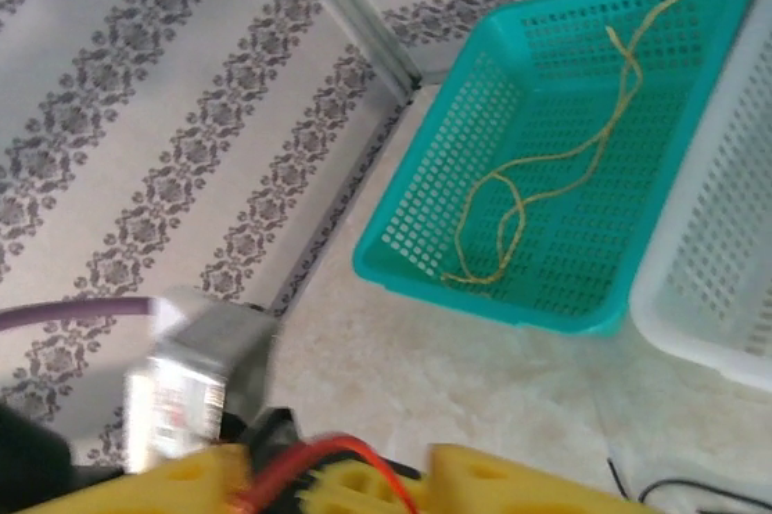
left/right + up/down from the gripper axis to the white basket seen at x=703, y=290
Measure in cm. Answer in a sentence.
The alignment correction needed for the white basket seen at x=703, y=290 in the end effector's frame is 26 cm to the right and 11 cm down.
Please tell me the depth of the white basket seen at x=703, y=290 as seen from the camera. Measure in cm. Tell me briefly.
Estimated at 37 cm.
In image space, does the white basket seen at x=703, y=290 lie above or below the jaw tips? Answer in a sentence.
The white basket seen at x=703, y=290 appears above the jaw tips in the photo.
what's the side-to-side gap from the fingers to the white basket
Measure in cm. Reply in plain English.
26 cm to the right to line up with the white basket.
